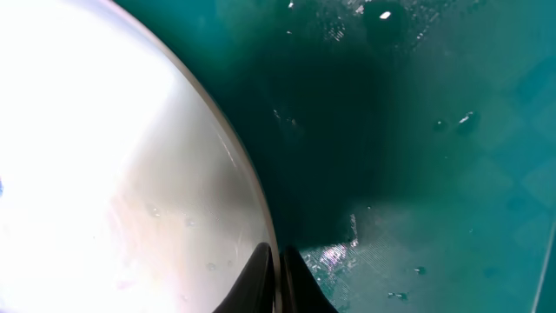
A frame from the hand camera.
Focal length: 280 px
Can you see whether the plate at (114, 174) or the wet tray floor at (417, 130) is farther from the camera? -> The plate
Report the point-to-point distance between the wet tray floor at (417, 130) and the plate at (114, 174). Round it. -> Around 10 centimetres
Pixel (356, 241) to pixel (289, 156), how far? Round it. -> Around 4 centimetres
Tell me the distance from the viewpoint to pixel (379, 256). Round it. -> Around 10 centimetres
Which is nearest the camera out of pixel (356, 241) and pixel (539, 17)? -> Pixel (539, 17)
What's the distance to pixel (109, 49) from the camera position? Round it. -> Around 9 centimetres
